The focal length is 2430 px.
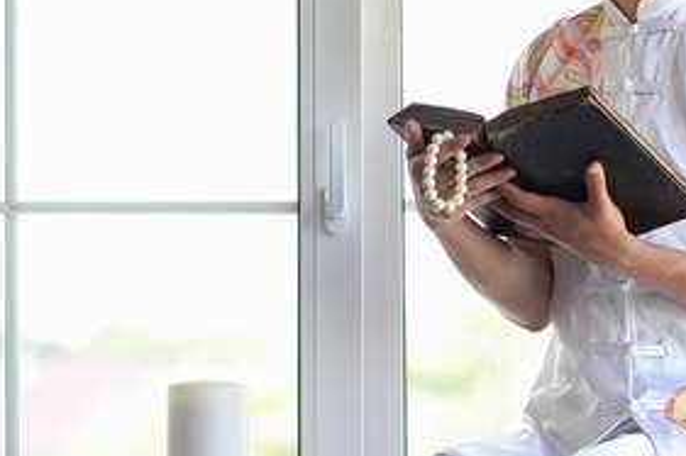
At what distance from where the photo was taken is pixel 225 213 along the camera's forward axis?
12.8 ft

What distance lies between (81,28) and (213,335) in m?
0.55

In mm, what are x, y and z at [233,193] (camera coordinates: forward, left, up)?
(3904, 177, 55)

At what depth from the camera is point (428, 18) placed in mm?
3939

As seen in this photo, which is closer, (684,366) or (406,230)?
(684,366)

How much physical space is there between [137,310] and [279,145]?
35cm

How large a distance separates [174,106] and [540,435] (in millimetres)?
924

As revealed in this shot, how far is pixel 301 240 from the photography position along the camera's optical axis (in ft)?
12.6

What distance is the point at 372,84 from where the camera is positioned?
389 cm

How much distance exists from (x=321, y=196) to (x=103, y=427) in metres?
0.52

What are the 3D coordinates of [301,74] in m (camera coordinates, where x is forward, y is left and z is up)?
(3.86, 0.07, 0.24)

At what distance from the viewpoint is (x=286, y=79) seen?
3915 millimetres

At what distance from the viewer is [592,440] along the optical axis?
329cm

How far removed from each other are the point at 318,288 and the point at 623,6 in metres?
0.75

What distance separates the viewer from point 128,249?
3927 millimetres

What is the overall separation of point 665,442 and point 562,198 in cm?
34

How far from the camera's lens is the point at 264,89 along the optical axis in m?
3.92

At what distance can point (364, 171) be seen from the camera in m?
3.86

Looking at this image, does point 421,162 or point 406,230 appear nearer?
point 421,162

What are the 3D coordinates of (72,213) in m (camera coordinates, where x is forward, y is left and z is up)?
(3.91, 0.44, 0.02)
